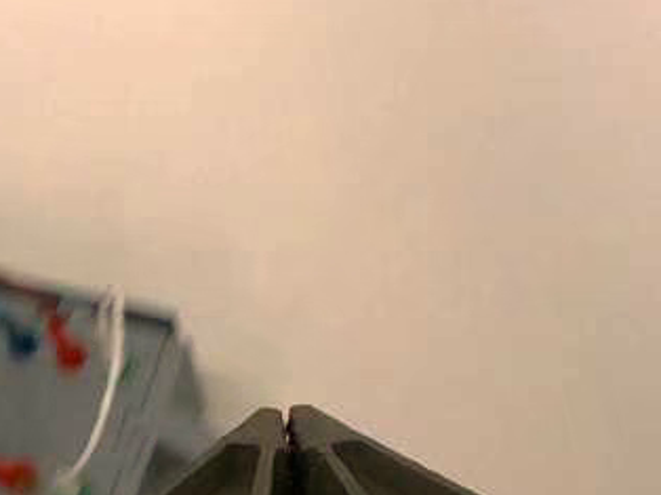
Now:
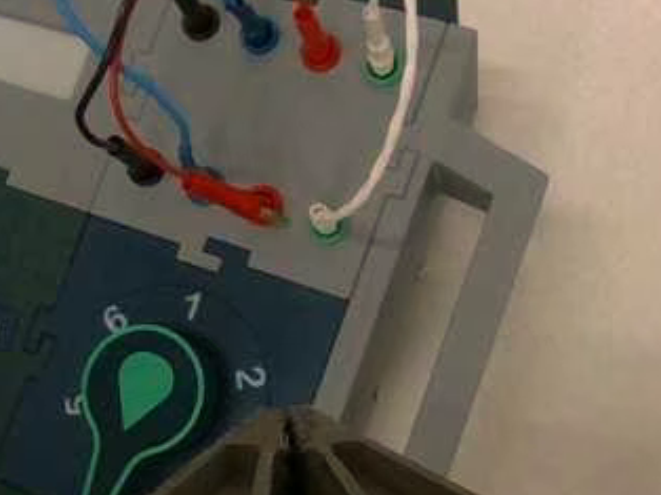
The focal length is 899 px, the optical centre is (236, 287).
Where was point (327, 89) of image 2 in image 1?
[75, 384]
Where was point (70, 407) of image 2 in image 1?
out of view
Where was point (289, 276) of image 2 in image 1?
out of view
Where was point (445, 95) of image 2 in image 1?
[166, 390]
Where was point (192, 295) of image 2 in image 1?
out of view
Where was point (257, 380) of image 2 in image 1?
out of view
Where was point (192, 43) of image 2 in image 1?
out of view
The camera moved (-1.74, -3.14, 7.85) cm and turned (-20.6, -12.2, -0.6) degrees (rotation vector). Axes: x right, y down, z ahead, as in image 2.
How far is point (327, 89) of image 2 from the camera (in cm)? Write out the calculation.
Same point in image 1: (75, 384)
Lens distortion: small
With the camera's turn undone = (75, 384) rotated by (20.6, 12.2, 0.6) degrees = (269, 55)
Parallax in x = 269 - 327 = -58 px
Pixels from centre = 269 - 236 = 33 px
Depth = (focal length · move right - pixels from centre · move ahead) / parallax = (899 · (-1.74) - 33 · 7.85) / (-58) = (-1564.26 - 259.05) / (-58) = -1823.31 / (-58) = 31.4 cm
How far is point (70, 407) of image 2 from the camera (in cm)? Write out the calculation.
Same point in image 1: out of view, so can't triangulate
Depth ≈ 31.8 cm
